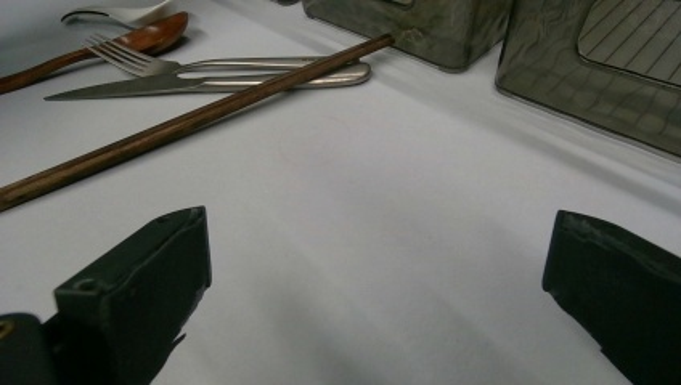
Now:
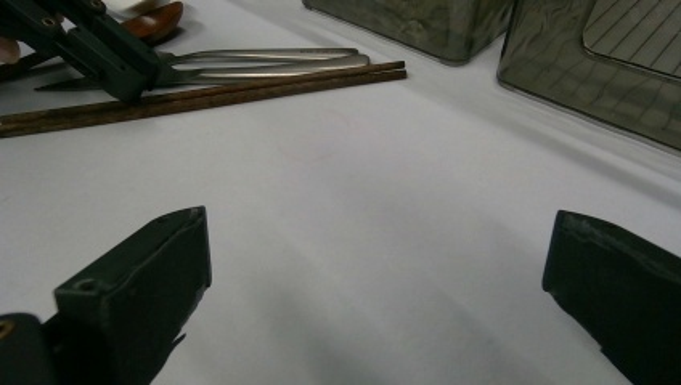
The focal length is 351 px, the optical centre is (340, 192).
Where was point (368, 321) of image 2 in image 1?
[368, 323]
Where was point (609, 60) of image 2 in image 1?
[604, 67]
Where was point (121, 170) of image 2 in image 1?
[126, 176]
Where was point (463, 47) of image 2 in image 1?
[462, 54]
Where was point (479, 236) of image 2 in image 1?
[477, 239]
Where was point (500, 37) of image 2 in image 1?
[497, 45]
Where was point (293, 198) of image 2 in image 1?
[294, 202]
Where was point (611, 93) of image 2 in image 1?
[607, 99]
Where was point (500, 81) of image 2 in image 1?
[498, 87]
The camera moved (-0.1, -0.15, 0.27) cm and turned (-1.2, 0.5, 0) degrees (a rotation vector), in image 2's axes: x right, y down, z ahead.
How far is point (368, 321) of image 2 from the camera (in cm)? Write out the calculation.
In image 1: (368, 323)
Lens distortion: small
With the camera's turn undone = (368, 323) rotated by (1.2, -0.5, 0) degrees = (365, 315)
Parallax in y = 315 - 321 = -6 px, too small to triangulate
Depth ≈ 12.3 cm
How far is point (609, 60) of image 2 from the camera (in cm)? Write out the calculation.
In image 1: (604, 67)
Lens distortion: small
With the camera's turn undone = (604, 67) rotated by (1.2, -0.5, 0) degrees = (601, 59)
Parallax in x = 601 - 609 = -8 px, too small to triangulate
Depth ≈ 15.0 cm
